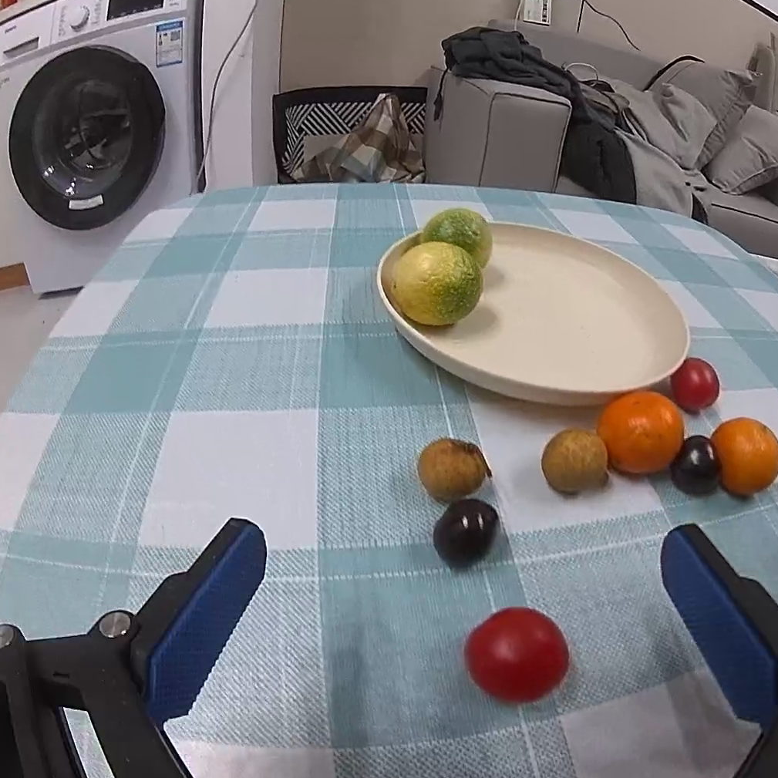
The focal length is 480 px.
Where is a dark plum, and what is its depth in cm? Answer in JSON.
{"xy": [466, 532], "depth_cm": 15.5}
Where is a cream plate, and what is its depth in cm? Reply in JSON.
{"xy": [576, 335], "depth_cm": 28.1}
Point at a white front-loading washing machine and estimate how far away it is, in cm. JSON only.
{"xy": [98, 127], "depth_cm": 75.6}
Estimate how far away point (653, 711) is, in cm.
12.4
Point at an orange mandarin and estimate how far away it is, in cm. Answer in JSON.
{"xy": [641, 432], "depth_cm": 19.1}
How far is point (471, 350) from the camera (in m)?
0.255
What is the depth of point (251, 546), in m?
0.100
